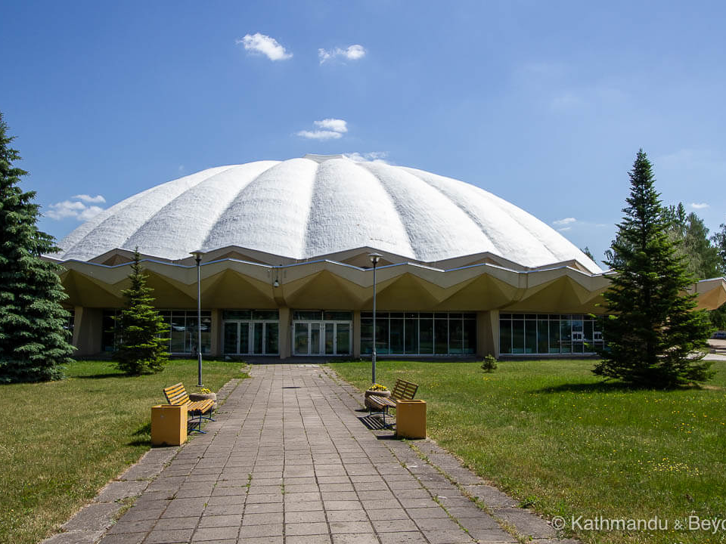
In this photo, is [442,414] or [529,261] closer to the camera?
[442,414]

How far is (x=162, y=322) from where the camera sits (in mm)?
21708

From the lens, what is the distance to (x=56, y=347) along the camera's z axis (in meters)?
18.9

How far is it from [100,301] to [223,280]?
25.3 feet

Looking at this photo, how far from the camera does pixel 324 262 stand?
26622mm

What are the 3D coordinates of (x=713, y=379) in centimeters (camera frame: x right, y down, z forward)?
(1190, 366, 1893)

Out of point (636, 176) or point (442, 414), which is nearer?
point (442, 414)

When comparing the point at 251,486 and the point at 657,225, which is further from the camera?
the point at 657,225

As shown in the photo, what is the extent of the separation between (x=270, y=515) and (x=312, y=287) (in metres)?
23.0

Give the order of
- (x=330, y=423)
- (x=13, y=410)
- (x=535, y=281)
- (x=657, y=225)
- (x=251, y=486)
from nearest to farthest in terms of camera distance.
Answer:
(x=251, y=486)
(x=330, y=423)
(x=13, y=410)
(x=657, y=225)
(x=535, y=281)

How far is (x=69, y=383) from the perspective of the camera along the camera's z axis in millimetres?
17975

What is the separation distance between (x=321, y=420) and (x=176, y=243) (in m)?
22.8

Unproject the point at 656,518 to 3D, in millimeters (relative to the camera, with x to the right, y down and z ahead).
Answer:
(2774, 2341, 5260)

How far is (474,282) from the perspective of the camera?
94.3 ft

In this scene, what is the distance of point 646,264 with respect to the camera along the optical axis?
54.2 ft

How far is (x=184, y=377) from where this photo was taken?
749 inches

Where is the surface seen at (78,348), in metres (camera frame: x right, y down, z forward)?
(-16.21, 4.37, 30.49)

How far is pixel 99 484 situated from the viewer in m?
6.27

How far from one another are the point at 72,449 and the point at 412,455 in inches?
202

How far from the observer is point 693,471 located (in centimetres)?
694

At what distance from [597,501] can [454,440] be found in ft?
10.9

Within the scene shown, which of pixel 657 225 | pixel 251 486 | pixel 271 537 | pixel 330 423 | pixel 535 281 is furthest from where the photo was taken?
pixel 535 281

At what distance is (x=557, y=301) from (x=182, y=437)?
27.6 m
